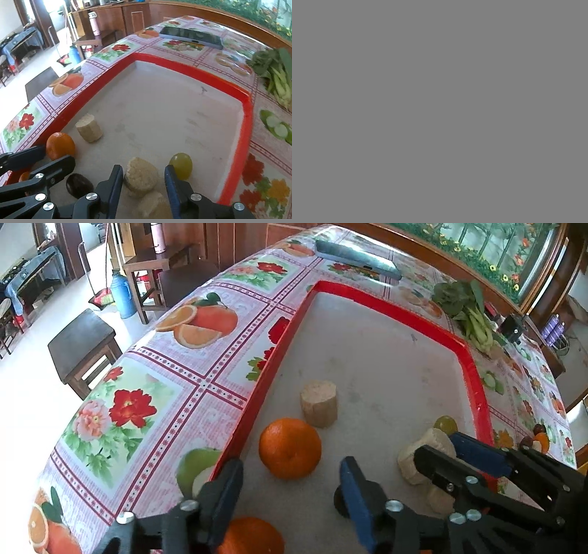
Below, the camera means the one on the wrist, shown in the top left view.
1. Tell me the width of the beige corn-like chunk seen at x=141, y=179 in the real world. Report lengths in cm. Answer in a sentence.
The real width of the beige corn-like chunk seen at x=141, y=179 is roughly 2.6 centimeters.
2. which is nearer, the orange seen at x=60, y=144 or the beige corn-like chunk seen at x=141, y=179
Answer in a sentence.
For the orange seen at x=60, y=144 versus the beige corn-like chunk seen at x=141, y=179, closer to the camera is the beige corn-like chunk.
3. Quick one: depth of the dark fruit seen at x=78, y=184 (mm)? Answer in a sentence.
The dark fruit seen at x=78, y=184 sits 121 millimeters from the camera.
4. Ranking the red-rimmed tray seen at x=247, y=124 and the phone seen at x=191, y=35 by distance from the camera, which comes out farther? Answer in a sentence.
Between the red-rimmed tray seen at x=247, y=124 and the phone seen at x=191, y=35, the one lying at greater depth is the phone.
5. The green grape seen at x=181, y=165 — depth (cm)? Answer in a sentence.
The estimated depth of the green grape seen at x=181, y=165 from the camera is 12.3 centimeters.
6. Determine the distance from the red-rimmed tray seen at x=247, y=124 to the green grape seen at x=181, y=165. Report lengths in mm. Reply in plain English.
Straight-line distance, the red-rimmed tray seen at x=247, y=124 to the green grape seen at x=181, y=165: 94 millimeters.
